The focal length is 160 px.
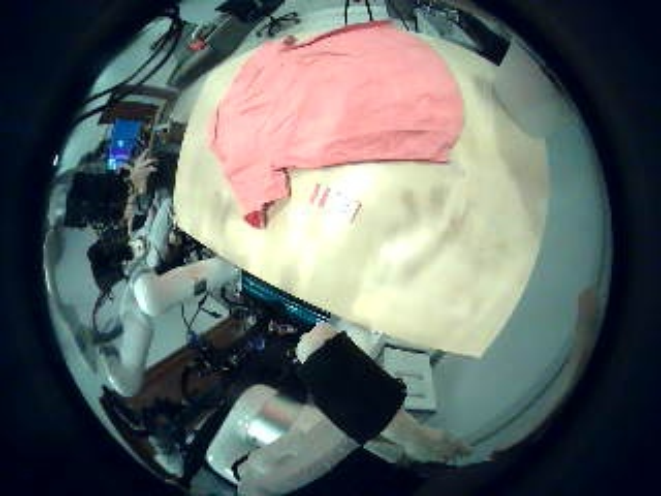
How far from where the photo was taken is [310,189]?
11.74 inches

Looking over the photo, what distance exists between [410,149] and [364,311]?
31.9 cm

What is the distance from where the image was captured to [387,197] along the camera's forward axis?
0.254 m

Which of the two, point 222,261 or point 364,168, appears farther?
point 222,261

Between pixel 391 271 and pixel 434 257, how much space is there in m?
0.084

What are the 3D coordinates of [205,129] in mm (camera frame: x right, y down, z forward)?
(-435, -415, 382)

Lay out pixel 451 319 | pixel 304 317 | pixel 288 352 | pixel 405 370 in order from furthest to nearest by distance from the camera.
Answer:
pixel 405 370 → pixel 288 352 → pixel 304 317 → pixel 451 319

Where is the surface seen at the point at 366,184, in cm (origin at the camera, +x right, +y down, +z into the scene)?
(7.2, -10.5, 26.1)

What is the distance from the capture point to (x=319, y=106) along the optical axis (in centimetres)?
25.5

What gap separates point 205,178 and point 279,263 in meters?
0.395

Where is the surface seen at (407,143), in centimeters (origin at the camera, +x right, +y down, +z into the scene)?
(13.7, -16.7, 21.2)

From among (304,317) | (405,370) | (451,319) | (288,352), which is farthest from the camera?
(405,370)

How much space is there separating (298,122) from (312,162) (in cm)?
10.8

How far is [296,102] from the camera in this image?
10.07 inches

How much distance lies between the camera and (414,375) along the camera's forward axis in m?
0.746

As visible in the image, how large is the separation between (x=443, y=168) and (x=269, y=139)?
364 mm

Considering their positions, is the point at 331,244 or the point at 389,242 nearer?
the point at 389,242

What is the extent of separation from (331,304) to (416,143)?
1.164 ft

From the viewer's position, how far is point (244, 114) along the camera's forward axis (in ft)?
0.950

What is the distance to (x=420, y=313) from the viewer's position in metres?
0.268

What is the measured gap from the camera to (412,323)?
27.7 cm

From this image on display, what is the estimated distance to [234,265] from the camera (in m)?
0.464

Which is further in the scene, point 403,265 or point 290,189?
point 290,189
